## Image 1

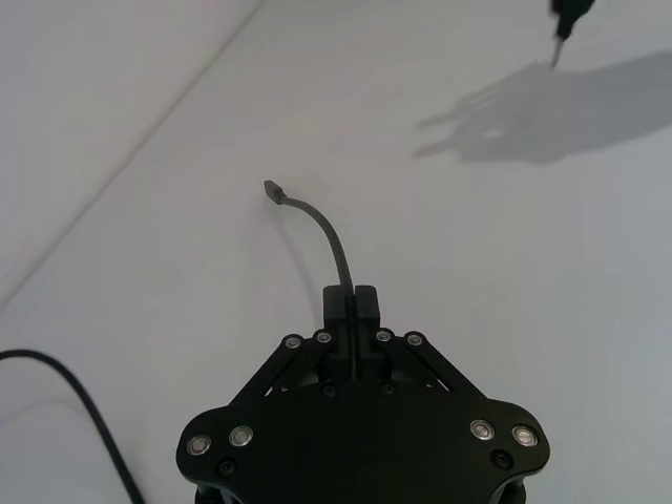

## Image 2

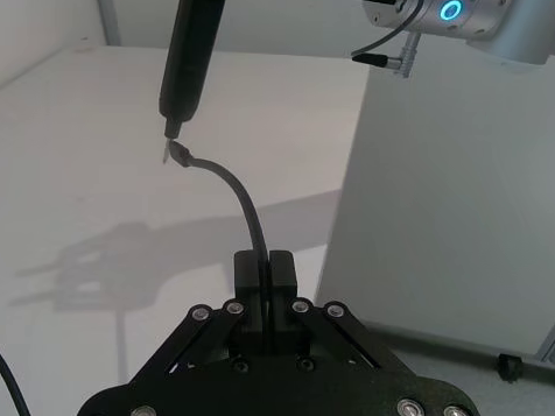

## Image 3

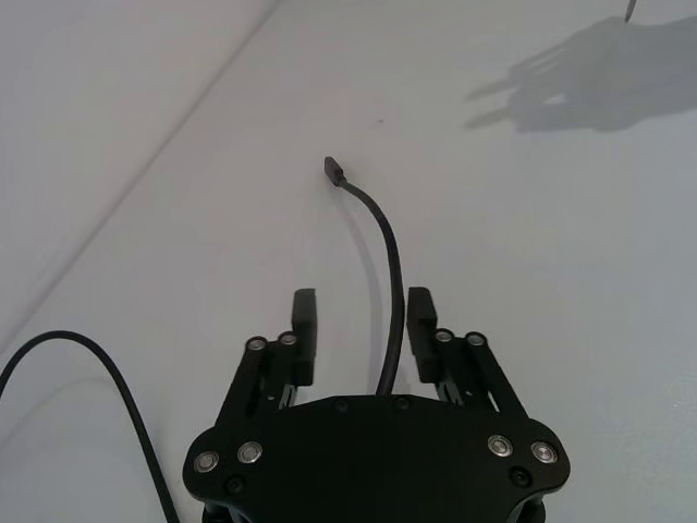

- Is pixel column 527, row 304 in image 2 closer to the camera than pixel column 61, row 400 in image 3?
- no
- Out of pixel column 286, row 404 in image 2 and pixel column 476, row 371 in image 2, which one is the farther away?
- pixel column 476, row 371 in image 2
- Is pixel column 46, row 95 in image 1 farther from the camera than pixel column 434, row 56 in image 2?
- no
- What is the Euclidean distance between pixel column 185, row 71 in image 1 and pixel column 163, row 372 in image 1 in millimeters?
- 477 mm
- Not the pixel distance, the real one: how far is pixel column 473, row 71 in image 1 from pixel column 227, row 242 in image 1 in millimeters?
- 257 mm
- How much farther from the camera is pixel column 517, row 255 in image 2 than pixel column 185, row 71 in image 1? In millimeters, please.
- 372 mm
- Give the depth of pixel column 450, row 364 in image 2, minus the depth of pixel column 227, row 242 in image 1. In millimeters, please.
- 785 mm
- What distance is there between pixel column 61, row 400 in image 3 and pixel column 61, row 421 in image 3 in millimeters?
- 19 mm
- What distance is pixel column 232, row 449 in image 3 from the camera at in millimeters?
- 102 mm
